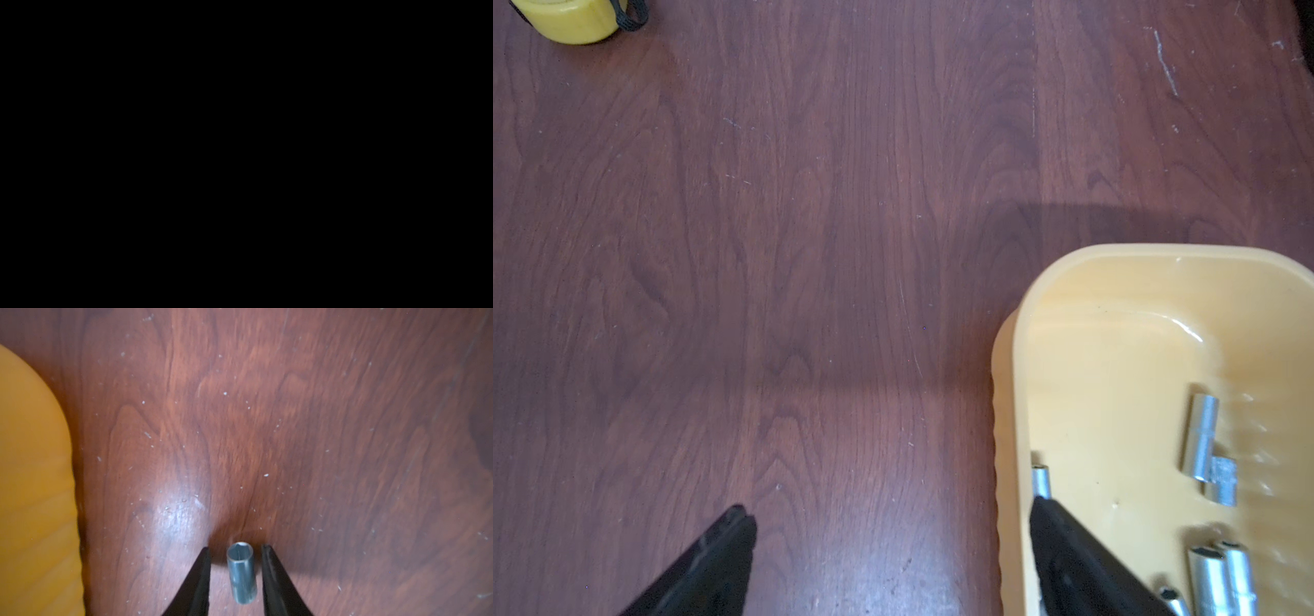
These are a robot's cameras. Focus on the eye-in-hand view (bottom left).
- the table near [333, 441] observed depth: 8 cm
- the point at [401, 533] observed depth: 9 cm
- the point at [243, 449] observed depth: 8 cm
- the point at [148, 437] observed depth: 8 cm
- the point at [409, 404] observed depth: 8 cm
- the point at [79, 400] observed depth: 8 cm
